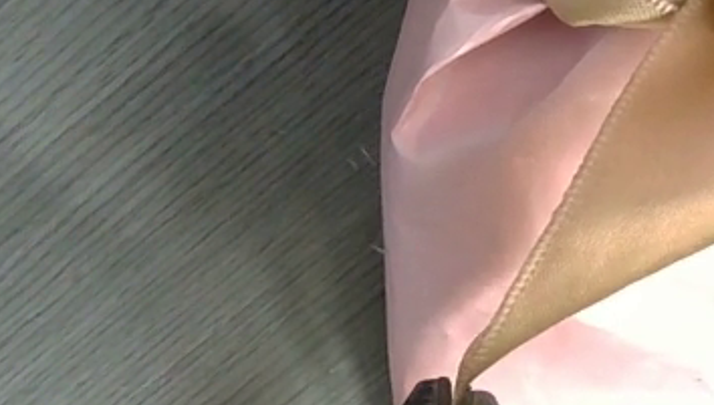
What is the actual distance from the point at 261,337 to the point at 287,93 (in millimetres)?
57

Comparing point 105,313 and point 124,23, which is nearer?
point 124,23

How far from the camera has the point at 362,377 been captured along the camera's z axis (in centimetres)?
20.7

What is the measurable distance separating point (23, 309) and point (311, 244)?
0.057 meters

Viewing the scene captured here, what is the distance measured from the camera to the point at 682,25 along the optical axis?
122mm

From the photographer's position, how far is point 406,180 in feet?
0.496

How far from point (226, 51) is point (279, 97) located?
0.013 meters

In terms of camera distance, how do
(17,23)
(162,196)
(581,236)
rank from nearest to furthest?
(581,236)
(17,23)
(162,196)

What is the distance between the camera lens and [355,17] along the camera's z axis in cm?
16.5

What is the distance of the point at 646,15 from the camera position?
12.9cm

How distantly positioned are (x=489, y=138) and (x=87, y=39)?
0.069 metres

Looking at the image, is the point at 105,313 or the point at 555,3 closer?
the point at 555,3

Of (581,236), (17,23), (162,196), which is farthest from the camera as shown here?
(162,196)

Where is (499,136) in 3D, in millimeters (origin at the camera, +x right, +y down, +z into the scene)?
(23, -10, 138)

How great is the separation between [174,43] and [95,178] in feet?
0.096

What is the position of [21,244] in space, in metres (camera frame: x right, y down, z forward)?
(-0.061, 0.008, 0.168)

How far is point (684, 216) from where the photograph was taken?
11.5 cm

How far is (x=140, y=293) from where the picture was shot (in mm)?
180

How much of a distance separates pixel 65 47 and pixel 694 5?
0.101 m

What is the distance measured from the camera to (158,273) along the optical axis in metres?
0.179

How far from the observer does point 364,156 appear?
0.589 feet

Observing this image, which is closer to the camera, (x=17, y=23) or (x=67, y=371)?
(x=17, y=23)

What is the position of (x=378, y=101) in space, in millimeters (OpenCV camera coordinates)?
(5, -19, 175)
